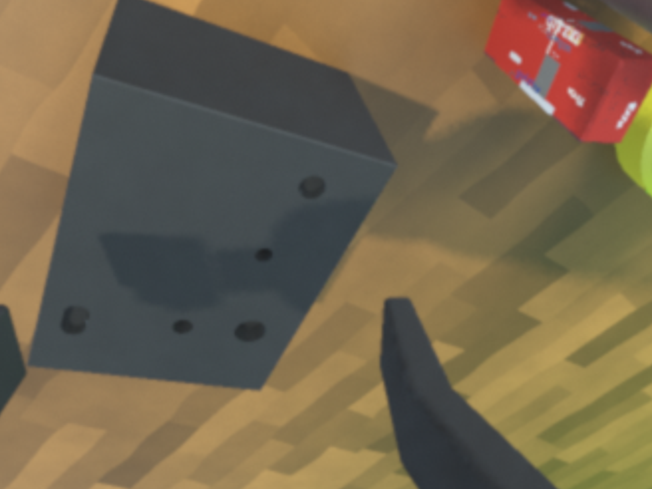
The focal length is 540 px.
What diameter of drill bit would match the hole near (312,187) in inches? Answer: 0.3 inches
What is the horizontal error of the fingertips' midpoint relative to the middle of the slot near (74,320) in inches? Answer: 2.1 inches
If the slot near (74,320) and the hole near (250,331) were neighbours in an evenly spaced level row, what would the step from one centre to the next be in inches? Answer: 2.1 inches
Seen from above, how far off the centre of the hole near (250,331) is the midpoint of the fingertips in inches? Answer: 2.0 inches
